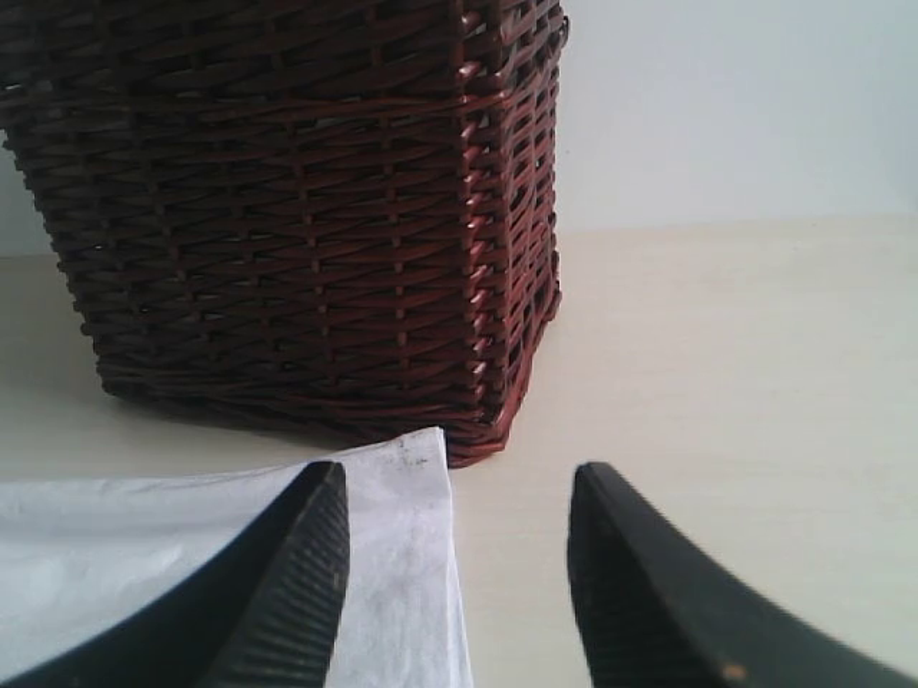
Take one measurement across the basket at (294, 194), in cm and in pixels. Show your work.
Real span ≈ 31.0 cm
Edge pixels: (49, 232), (552, 232)
Apparent span = 552 − 49 = 503 px
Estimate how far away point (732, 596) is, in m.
0.078
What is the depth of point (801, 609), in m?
0.316
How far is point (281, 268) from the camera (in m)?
0.380
